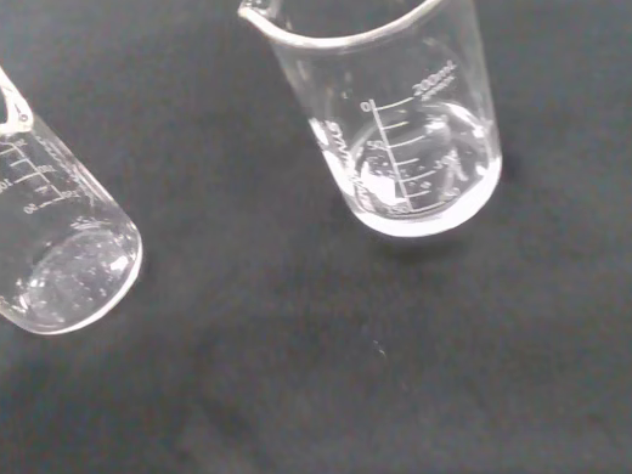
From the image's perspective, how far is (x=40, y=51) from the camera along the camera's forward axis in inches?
17.70

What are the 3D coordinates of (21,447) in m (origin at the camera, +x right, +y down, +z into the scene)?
(-0.108, 0.078, 0.280)

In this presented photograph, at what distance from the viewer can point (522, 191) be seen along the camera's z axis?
0.276m

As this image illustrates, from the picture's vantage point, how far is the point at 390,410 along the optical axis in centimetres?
24.1

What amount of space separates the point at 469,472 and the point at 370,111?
114 mm

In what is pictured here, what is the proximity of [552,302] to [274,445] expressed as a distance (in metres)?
0.104

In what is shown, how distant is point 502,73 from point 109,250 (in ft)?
0.591

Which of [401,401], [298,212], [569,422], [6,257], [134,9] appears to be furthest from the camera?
[134,9]

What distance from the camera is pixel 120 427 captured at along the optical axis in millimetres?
271

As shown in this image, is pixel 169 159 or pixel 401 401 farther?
pixel 169 159

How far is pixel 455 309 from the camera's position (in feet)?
0.837

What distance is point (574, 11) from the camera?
32.6cm

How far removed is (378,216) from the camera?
27.4 centimetres

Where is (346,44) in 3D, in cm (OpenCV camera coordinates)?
(0.9, -5.3, 20.6)

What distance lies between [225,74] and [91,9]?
0.434 ft

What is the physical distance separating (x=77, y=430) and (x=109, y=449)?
0.70 inches

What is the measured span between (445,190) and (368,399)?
78mm

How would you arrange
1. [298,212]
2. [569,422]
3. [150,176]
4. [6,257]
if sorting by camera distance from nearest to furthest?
[569,422]
[6,257]
[298,212]
[150,176]

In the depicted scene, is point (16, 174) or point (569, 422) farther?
point (16, 174)

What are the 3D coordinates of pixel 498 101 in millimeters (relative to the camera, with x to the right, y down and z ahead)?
(76, -57, 307)

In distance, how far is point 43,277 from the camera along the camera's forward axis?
0.941 feet

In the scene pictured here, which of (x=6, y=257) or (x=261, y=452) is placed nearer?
(x=261, y=452)

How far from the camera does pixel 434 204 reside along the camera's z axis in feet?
0.869
